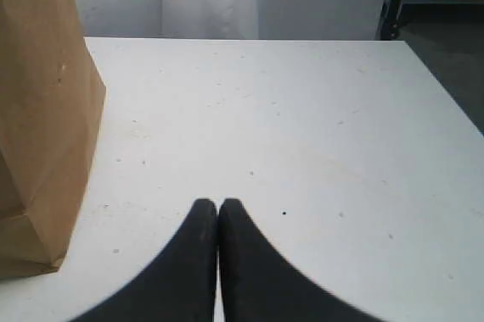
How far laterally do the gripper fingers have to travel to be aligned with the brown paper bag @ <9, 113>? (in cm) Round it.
12 cm to the left
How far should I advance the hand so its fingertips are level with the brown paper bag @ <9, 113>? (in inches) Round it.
Around 6 in
